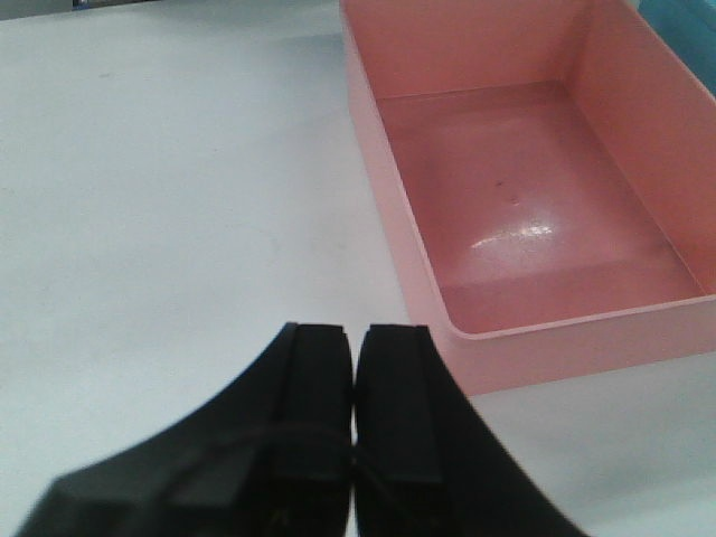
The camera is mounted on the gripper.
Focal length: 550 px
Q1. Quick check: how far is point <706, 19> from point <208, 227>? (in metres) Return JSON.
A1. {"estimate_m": 0.440}

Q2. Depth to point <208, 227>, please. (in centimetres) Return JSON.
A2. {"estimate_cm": 41.6}

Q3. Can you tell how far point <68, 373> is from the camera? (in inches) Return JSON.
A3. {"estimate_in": 13.5}

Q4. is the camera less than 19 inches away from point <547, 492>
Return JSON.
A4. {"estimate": true}

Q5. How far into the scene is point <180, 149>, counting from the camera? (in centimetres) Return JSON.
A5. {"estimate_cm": 46.3}

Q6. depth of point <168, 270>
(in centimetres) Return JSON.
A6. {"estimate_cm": 39.3}

